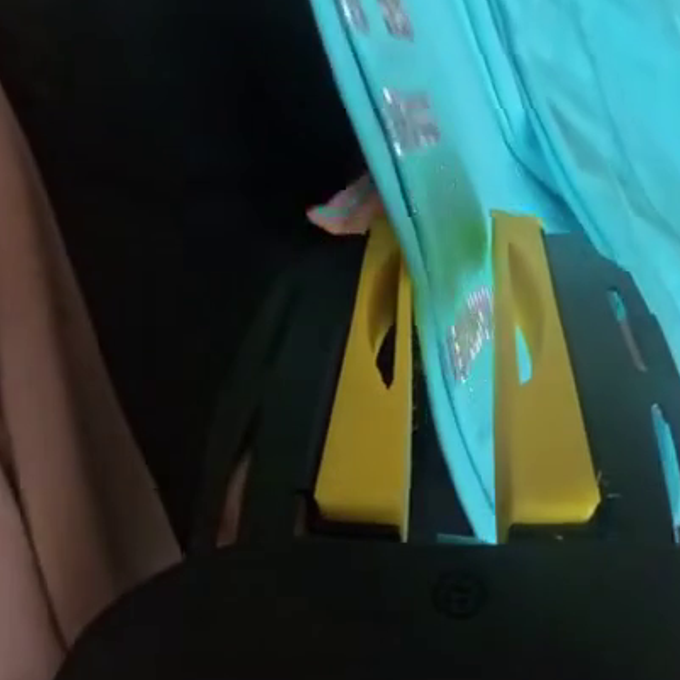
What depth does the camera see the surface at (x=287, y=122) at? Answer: 21.6 cm
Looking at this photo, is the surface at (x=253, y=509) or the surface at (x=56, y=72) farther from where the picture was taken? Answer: the surface at (x=56, y=72)
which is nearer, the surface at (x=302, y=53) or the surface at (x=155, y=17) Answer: the surface at (x=155, y=17)
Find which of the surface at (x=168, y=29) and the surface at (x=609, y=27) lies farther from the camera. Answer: the surface at (x=609, y=27)
